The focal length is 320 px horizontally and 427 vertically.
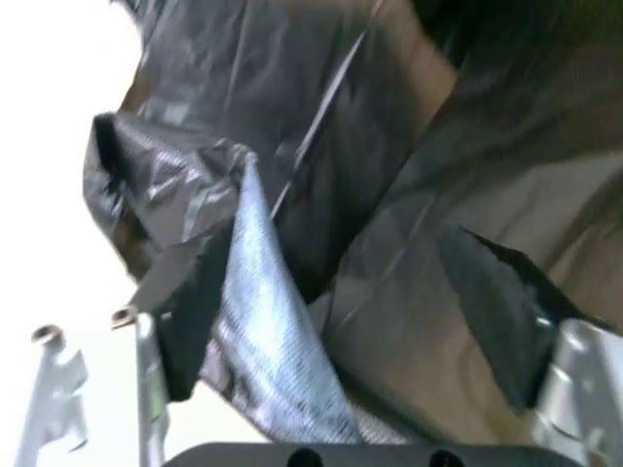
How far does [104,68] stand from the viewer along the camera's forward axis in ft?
0.714

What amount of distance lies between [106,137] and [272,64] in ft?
0.445

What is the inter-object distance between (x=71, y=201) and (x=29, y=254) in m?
0.037

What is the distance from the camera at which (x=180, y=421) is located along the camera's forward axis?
0.289 metres

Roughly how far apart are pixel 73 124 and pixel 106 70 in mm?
36

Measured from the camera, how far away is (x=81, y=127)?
21.6 cm

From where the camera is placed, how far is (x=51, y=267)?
0.716 ft

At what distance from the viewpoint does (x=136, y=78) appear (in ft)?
0.761

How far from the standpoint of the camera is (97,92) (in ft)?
0.714

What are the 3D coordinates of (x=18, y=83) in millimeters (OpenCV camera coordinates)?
(-188, -74, 195)

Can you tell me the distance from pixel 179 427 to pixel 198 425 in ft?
0.055

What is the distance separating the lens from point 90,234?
229 millimetres

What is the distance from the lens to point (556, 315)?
0.080 meters

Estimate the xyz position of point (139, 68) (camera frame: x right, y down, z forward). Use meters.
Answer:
(-0.131, -0.095, 0.232)

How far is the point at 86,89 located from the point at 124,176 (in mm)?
89

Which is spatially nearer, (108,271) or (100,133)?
(100,133)

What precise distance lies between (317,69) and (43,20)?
189mm

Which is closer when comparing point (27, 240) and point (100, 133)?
point (100, 133)

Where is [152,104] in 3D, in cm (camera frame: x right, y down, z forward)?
(-12.5, -7.7, 23.9)

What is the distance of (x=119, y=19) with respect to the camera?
0.218 meters
